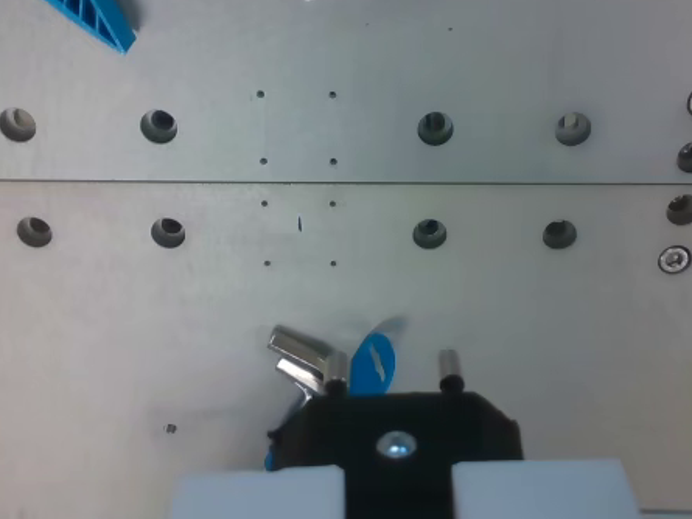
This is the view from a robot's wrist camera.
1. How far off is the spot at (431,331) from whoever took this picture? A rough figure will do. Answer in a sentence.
From where the picture was taken, the spot at (431,331) is about 54 cm away.
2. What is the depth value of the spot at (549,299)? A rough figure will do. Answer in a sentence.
The spot at (549,299) lies at roughly 53 cm from the camera.
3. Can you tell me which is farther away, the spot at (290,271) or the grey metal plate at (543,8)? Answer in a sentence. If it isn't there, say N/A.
Of the spot at (290,271) and the grey metal plate at (543,8), the one with the larger depth is the spot at (290,271).
